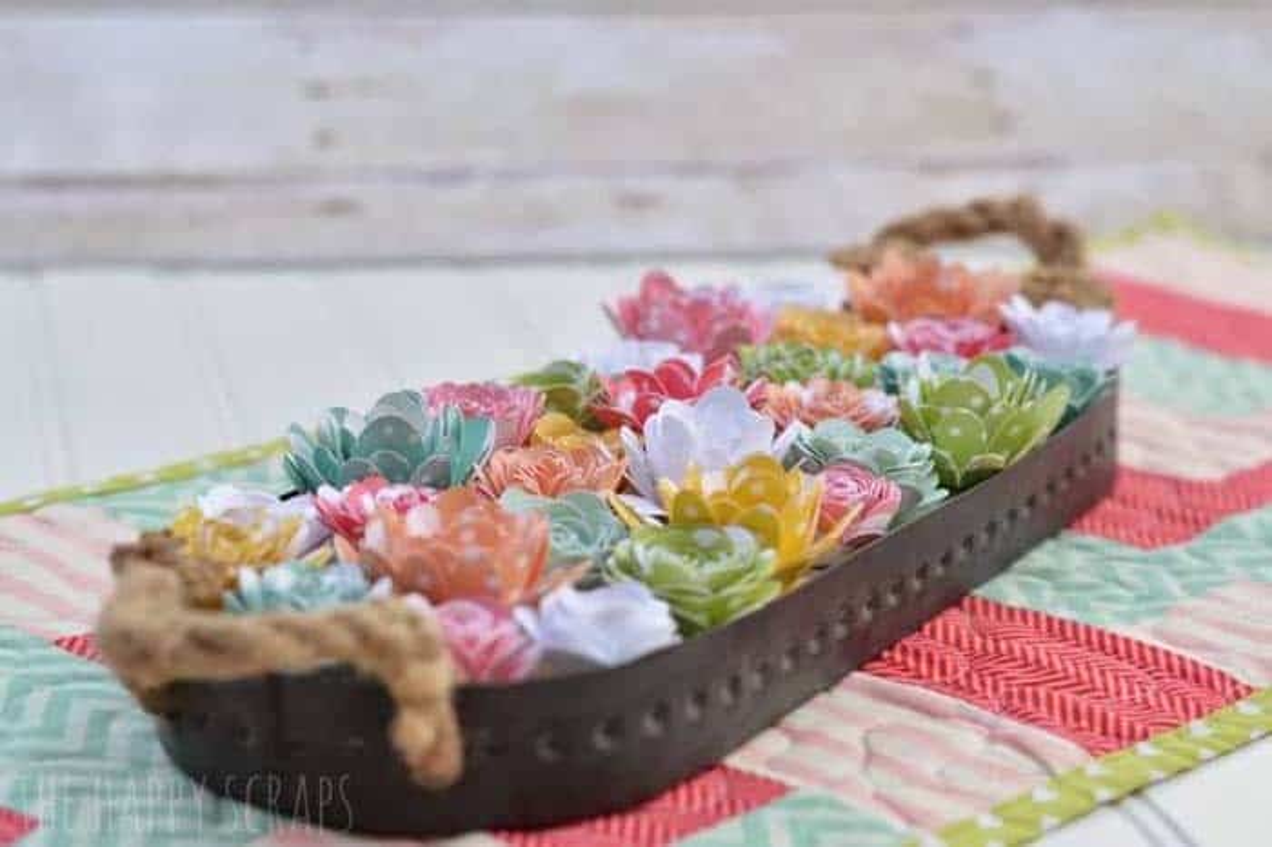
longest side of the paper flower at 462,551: 58 mm
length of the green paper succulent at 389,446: 59 mm
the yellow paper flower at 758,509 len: 51 mm
